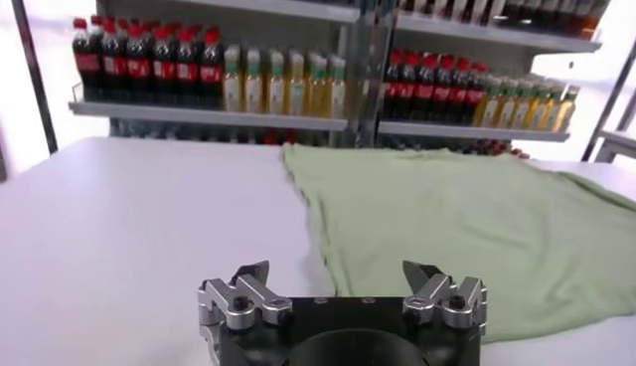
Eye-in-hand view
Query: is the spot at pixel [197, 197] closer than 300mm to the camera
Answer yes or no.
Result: No
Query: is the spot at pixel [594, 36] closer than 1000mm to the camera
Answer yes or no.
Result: No
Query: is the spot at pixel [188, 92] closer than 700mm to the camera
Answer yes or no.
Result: No
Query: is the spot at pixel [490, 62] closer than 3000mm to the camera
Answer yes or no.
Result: Yes
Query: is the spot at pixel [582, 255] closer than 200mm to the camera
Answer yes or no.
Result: No
